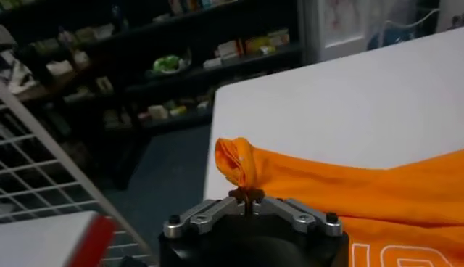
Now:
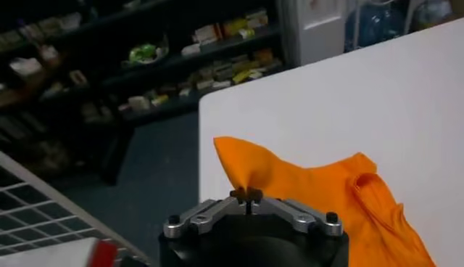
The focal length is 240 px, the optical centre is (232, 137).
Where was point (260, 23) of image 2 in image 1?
[281, 41]
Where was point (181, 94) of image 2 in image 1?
[199, 107]
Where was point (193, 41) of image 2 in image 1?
[215, 56]
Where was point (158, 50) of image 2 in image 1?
[181, 61]
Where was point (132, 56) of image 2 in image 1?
[156, 66]
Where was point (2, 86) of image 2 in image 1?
[35, 83]
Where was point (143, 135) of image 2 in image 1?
[158, 143]
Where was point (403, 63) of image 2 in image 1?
[432, 59]
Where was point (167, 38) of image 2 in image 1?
[191, 51]
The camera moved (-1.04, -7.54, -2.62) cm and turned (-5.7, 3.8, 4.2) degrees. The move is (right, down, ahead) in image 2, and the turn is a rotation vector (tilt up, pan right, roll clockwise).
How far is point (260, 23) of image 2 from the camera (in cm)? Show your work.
Match in image 1: (281, 41)
Lens distortion: small
Corrected for the turn = (281, 41) rotated by (5.7, -3.8, -4.2) degrees = (258, 10)
Disparity in y = 10 - 23 = -13 px
Pixels from centre = 10 - 137 = -127 px
Depth = (focal length * move down - pixels from centre * move ahead) / disparity = (240 * (-7.54) - (-127) * (-2.62)) / (-13) = (-1809.6 - 332.74) / (-13) = -2142.34 / (-13) = 164.8 cm
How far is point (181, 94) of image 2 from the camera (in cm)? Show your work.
Match in image 1: (199, 107)
Lens distortion: small
Corrected for the turn = (199, 107) rotated by (5.7, -3.8, -4.2) degrees = (179, 85)
Disparity in y = 85 - 94 = -9 px, too small to triangulate
Estimated depth: about 191.1 cm
